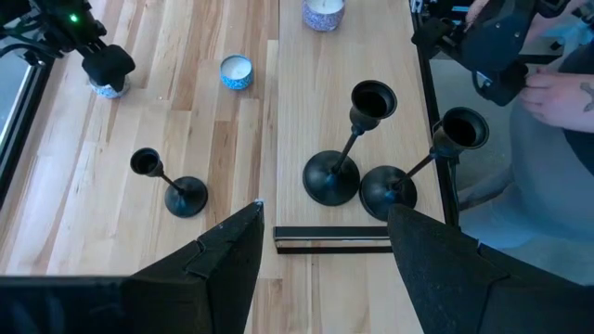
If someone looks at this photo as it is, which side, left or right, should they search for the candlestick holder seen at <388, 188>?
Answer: right
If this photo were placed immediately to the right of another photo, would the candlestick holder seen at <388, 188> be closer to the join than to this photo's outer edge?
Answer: no
